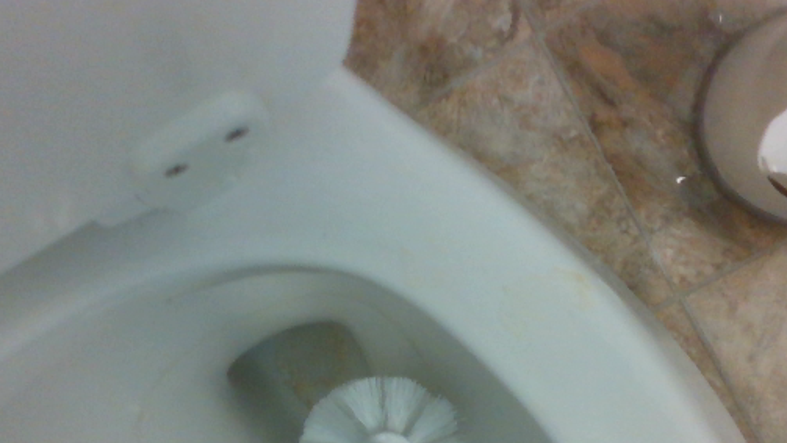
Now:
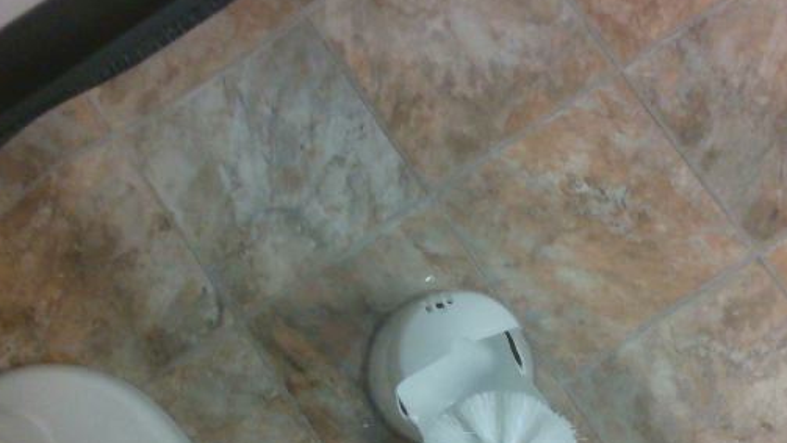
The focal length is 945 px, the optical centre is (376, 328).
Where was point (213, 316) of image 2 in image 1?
[505, 26]
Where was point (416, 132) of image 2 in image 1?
out of view
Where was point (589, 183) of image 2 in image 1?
out of view
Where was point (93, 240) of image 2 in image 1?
out of view
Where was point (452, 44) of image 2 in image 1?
out of view
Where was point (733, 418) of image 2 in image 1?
out of view
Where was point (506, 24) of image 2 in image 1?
out of view
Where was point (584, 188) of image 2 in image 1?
out of view
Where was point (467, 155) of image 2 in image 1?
out of view
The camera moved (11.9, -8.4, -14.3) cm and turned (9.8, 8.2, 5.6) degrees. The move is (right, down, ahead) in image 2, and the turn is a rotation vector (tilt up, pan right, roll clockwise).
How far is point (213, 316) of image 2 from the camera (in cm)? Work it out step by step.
Same point in image 1: (505, 26)
Lens distortion: small
Without the rotation = (505, 26) rotated by (-9.8, -8.2, -5.6) degrees = (346, 194)
Shift in x = 346 - 213 = 133 px
Pixels from centre = 346 - 376 = -30 px
Depth = (focal length × move right - pixels from centre × move ahead) / shift = (945 × 11.9 - (-30) × (-14.3)) / 133 = (11245.5 - 429) / 133 = 10816.5 / 133 = 81.3 cm
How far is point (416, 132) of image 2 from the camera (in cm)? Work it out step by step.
Same point in image 1: out of view, so can't triangulate
Estimated depth ≈ 83.2 cm
